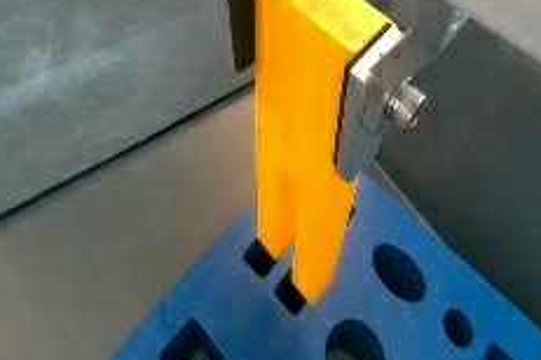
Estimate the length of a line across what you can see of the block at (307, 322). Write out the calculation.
Physical size: about 28.5 cm
Edges: (146, 322), (528, 322)
Size in the image = 528 - 146 = 382 px
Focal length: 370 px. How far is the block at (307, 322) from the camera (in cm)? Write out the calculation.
Distance from the camera = focal length * physical size / size in the image = 370 * 28.5 / 382 = 27.6 cm
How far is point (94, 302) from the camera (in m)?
0.311
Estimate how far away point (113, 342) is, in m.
0.297
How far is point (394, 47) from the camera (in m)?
0.105
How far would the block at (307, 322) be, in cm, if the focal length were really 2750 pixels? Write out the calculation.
Distance from the camera = focal length * physical size / size in the image = 2750 * 28.5 / 382 = 205.2 cm
